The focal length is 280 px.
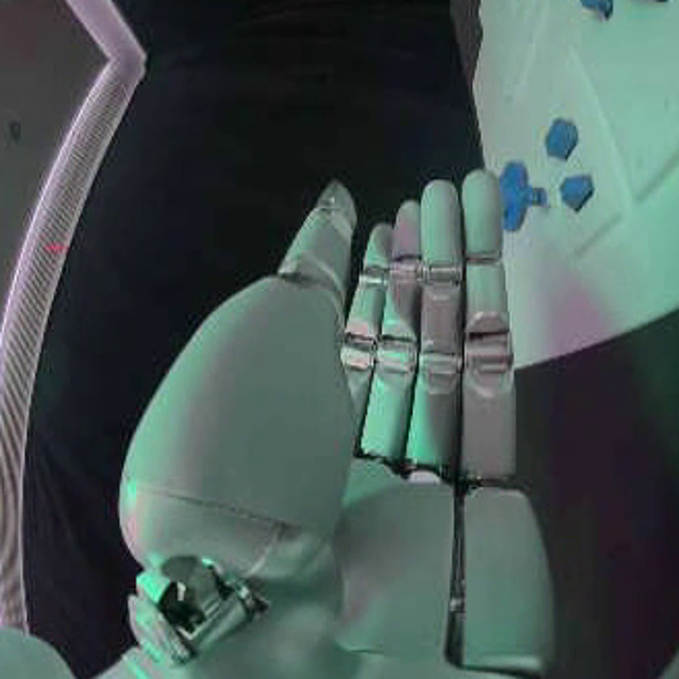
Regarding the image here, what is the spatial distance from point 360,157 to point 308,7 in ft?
2.639

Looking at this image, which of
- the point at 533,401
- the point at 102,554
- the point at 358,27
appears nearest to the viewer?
the point at 533,401

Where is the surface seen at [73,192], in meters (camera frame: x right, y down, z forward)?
(-1.209, -0.500, 0.819)

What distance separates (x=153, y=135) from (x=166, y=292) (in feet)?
2.120

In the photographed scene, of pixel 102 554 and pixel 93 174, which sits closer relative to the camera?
pixel 102 554

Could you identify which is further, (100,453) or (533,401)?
(100,453)

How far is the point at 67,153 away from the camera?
2.460 ft

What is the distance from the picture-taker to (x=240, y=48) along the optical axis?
0.866 metres

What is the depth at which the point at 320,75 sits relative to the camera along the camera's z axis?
0.743 m

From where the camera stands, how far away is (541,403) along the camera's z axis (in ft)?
0.643

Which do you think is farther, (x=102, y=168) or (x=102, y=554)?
(x=102, y=168)

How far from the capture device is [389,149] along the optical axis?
2.190 feet

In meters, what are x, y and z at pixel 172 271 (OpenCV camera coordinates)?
(-0.485, -0.150, 0.706)

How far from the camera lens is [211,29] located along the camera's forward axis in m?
0.963

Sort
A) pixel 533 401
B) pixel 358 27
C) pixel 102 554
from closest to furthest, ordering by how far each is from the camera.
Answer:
pixel 533 401 < pixel 102 554 < pixel 358 27

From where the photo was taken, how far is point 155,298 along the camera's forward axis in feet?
2.298

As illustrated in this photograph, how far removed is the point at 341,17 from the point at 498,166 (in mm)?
997

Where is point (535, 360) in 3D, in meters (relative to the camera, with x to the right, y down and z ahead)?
(0.168, 0.019, 0.210)

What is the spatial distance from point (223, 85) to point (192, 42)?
0.559 meters

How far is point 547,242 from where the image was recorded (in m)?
0.185

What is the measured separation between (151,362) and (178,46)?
1.417m

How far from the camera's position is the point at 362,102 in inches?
27.25

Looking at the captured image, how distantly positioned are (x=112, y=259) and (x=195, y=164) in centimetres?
41.5
